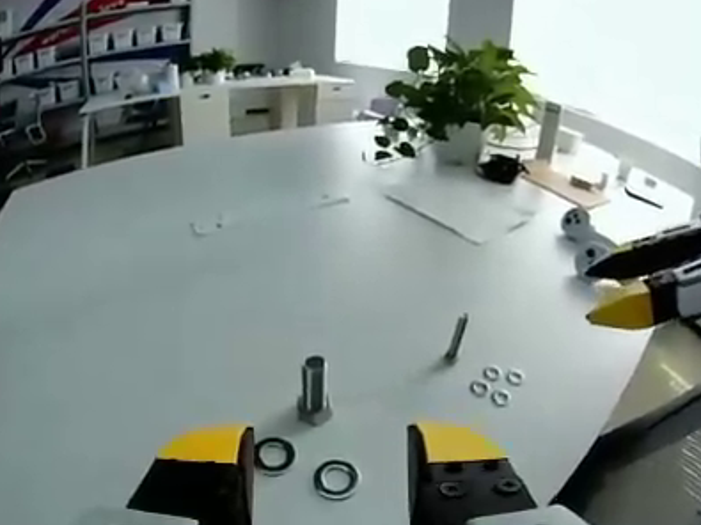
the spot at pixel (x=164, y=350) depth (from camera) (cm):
36.1
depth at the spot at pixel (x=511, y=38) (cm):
218.0
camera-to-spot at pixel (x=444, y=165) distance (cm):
98.2
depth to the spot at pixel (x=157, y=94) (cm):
251.1
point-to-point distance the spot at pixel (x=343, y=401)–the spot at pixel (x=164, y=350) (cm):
19.9
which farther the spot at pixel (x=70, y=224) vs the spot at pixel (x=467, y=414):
spot at pixel (x=70, y=224)
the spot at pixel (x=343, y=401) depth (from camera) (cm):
33.3
